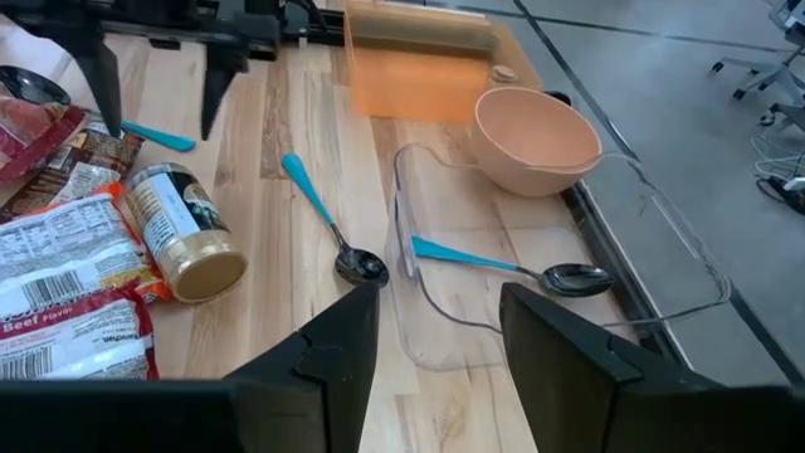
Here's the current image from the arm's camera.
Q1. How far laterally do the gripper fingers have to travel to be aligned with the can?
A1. It's 161 mm to the left.

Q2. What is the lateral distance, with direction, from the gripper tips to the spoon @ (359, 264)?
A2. 50 mm to the left, more or less.

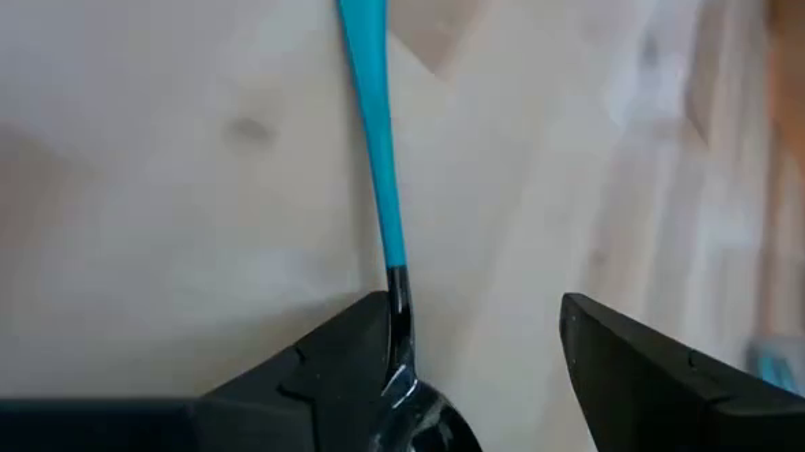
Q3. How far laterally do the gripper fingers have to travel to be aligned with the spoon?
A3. It's 13 mm to the left.

